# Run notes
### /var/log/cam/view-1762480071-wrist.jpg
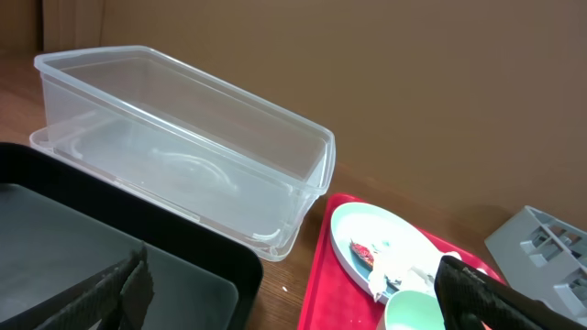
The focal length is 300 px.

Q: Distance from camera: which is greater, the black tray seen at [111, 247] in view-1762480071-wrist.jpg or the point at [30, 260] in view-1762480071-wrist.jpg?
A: the black tray seen at [111, 247] in view-1762480071-wrist.jpg
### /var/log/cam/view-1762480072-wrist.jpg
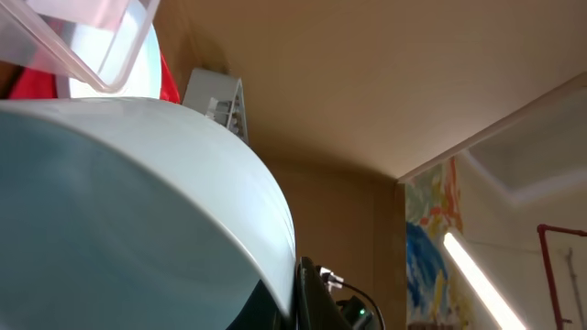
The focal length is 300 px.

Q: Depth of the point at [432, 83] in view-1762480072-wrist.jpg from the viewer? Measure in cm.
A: 61.2 cm
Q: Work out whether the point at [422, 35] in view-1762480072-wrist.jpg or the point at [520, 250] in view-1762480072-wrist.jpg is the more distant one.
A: the point at [520, 250] in view-1762480072-wrist.jpg
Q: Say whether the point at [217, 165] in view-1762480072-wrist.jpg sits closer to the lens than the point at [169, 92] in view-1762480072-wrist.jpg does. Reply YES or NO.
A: YES
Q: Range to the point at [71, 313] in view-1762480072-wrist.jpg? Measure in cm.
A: 12.3 cm
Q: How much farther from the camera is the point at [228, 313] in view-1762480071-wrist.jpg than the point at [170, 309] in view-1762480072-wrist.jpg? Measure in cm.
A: 12.4 cm
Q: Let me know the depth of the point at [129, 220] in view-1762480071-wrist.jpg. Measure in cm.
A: 28.1 cm
